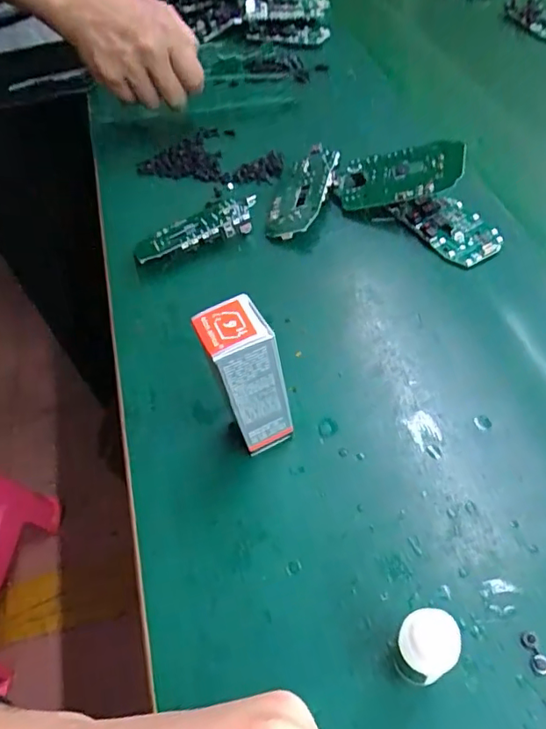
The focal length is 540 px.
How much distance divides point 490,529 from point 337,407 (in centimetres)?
10.1

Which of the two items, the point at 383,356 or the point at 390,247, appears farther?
the point at 390,247

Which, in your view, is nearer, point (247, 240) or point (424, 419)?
point (424, 419)

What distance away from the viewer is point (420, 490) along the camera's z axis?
0.276m

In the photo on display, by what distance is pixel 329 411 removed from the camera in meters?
0.311

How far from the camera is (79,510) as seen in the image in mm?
1064

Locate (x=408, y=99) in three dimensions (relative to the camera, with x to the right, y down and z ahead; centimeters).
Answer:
(15.2, -29.6, 59.9)

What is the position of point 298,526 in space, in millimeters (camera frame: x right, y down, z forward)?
(13, 83, 275)

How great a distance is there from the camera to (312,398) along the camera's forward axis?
318 millimetres

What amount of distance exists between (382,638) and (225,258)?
0.270m

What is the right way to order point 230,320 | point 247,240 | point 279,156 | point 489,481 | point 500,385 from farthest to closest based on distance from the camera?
point 279,156 → point 247,240 → point 500,385 → point 489,481 → point 230,320

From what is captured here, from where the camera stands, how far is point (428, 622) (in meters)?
0.192

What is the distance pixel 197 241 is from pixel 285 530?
0.225 metres

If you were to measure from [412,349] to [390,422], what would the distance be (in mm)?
55

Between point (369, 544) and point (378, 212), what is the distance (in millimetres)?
241

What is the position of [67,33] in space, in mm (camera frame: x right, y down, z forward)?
(-182, -292, 473)

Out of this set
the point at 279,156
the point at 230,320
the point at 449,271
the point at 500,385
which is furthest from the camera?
the point at 279,156

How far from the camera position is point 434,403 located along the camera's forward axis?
12.01 inches

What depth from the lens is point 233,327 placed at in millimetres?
232

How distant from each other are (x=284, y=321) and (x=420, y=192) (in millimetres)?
135

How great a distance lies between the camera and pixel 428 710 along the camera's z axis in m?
0.219

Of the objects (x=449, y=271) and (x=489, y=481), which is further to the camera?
(x=449, y=271)

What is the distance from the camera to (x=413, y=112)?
1.969ft
